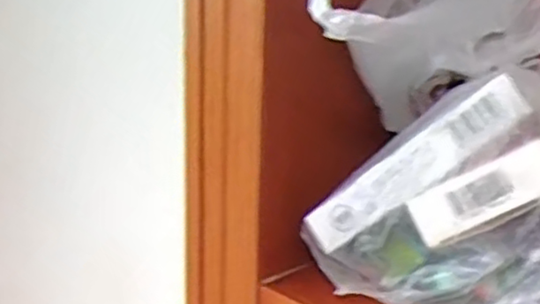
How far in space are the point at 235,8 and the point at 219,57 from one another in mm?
30

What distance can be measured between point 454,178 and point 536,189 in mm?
39

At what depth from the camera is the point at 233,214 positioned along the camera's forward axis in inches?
15.59

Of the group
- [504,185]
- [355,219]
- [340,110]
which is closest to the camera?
[504,185]

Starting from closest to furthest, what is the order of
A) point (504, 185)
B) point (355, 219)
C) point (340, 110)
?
1. point (504, 185)
2. point (355, 219)
3. point (340, 110)

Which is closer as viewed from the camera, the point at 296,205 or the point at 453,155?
the point at 453,155

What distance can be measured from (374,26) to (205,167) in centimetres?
14.0

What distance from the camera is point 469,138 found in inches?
12.78

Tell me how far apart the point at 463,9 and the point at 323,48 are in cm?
7.7

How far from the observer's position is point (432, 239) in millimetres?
332

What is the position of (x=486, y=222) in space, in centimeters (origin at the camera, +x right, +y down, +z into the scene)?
(10.4, 3.4, 32.3)

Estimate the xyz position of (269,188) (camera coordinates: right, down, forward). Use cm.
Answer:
(0.0, 2.0, 38.3)

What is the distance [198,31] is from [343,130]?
0.325 feet

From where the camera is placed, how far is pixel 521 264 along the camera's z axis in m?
0.32

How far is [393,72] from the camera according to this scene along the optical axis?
380 millimetres

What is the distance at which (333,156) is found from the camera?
407mm

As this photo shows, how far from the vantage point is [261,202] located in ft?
1.25

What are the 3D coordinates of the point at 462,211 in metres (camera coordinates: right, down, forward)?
(0.093, 0.029, 0.325)

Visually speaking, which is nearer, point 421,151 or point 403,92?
point 421,151

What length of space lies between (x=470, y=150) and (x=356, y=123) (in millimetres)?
96

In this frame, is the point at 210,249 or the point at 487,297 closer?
the point at 487,297

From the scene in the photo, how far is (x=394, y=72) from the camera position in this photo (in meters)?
0.38

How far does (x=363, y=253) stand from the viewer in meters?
0.35
